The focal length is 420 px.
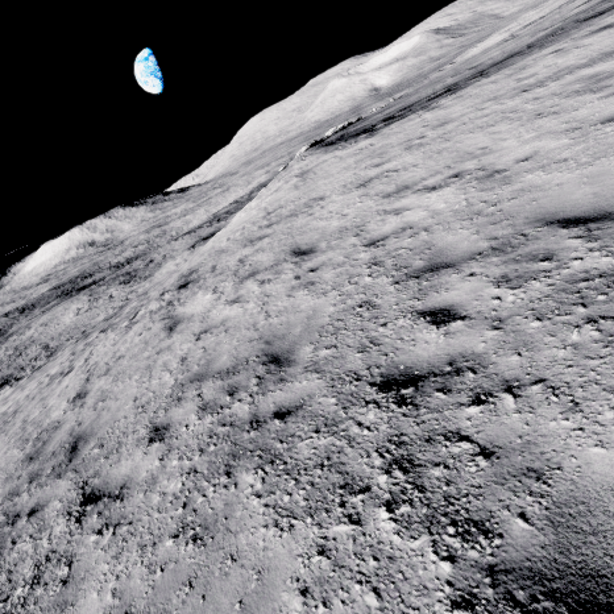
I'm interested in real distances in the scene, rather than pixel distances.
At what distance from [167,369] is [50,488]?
2.60m

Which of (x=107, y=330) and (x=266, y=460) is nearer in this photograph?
(x=266, y=460)

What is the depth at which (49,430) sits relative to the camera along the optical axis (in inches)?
363

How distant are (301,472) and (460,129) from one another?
31.4 ft

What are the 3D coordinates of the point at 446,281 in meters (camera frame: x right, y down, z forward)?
(1.71, -0.33, 5.23)

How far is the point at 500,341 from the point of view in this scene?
381 cm

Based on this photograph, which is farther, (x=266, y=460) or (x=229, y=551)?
(x=266, y=460)

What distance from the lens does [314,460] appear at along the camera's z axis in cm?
380

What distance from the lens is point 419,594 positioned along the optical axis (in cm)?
242

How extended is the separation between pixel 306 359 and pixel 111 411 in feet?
14.9

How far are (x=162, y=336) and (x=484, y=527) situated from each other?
9583 millimetres

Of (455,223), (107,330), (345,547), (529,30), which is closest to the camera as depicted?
(345,547)

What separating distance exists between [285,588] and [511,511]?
1.53 metres

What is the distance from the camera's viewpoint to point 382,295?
230 inches

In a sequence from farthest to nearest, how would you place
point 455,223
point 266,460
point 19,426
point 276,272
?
point 19,426 > point 276,272 > point 455,223 > point 266,460

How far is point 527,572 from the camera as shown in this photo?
2.24 metres

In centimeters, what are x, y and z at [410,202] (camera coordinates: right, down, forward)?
(204, -210, 831)

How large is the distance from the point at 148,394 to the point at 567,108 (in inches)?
366

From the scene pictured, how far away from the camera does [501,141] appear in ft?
26.9

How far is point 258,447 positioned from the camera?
4402 millimetres

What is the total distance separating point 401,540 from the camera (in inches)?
108

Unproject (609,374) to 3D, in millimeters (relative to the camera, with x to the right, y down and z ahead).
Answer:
(2019, 446, 2895)
